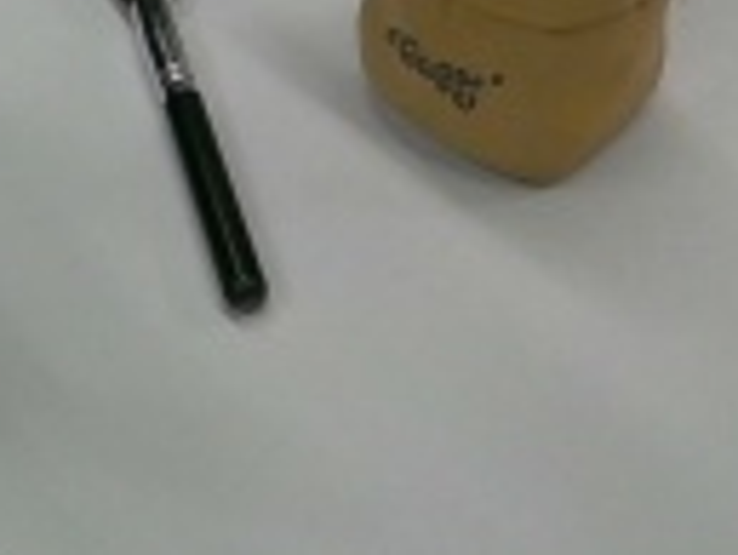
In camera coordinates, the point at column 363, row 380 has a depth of 306 mm.
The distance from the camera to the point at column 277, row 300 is 321 mm.
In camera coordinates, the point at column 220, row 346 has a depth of 312 mm.
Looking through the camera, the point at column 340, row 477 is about 291 mm away.
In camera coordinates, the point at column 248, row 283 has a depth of 312 mm.
